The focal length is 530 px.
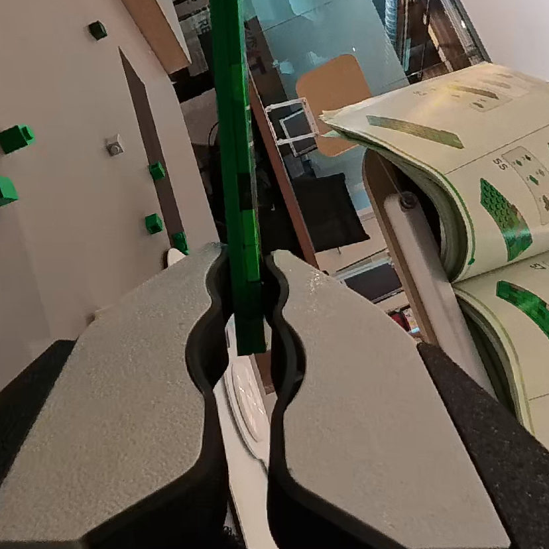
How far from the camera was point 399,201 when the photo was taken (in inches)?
14.89

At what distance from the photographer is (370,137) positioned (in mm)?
352

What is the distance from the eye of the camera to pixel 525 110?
405mm

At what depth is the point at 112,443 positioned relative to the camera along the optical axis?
0.241 feet

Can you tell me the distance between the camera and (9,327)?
16.3cm

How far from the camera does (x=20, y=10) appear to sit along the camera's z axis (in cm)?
26.1
